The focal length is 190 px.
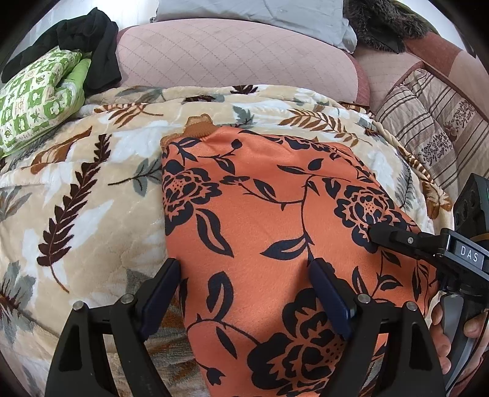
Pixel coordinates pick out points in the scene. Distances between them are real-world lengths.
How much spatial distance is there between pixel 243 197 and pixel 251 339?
0.314ft

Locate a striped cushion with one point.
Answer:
[428,129]

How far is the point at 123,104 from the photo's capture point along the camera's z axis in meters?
0.274

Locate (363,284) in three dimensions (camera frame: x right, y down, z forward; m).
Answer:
(0.083, 0.052, 0.105)

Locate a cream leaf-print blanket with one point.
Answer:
[76,183]

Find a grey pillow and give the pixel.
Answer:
[253, 15]

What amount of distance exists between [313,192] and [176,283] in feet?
0.415

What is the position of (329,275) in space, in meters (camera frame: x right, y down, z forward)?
(0.045, 0.035, 0.089)

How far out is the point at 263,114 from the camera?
0.308 metres

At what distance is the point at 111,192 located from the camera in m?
0.175

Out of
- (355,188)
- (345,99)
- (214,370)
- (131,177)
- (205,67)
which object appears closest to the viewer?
(214,370)

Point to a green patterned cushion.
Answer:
[33,101]

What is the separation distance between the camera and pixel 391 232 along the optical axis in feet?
0.380

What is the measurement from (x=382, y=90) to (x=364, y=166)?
493 millimetres

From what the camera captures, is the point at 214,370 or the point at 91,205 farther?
the point at 91,205

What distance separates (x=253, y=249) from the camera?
0.368 feet

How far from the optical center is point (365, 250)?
124 millimetres

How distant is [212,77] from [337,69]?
33.4 cm

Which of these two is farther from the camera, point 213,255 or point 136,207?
point 136,207

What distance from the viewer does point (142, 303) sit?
0.067 metres

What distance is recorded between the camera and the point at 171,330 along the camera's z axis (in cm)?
11.7
